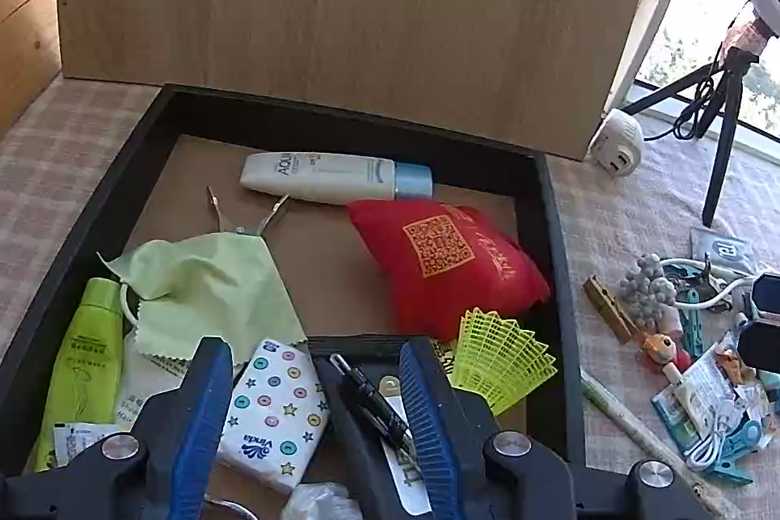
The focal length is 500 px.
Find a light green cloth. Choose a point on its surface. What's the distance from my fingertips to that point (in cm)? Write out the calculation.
Where the fingertips would meet: pixel (316, 348), depth ≈ 13.1 cm
Light green cloth: pixel (219, 285), depth ≈ 28.7 cm
Ahead = object depth - fingertip depth = 28.7 - 13.1 = 15.6 cm
Right of the fingertips ≈ -5.8 cm
Down from the fingertips ≈ 0.4 cm
Straight-line distance = sqrt(ahead^2 + right^2 + down^2) = sqrt(15.6^2 + (-5.8)^2 + 0.4^2) = 16.6 cm
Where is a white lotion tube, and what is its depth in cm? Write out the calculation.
Location: (309, 176)
Edges: (242, 174), (432, 184)
Apparent span = sqrt((432 - 242)^2 + (184 - 174)^2) = 190 px
Real span ≈ 14.2 cm
Distance = focal length * real span / apparent span = 500 * 14.2 / 190 = 37.4 cm
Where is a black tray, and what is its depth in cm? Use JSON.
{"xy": [461, 162], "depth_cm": 39.1}
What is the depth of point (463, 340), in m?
0.255
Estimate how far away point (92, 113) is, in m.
0.435
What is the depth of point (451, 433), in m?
0.080
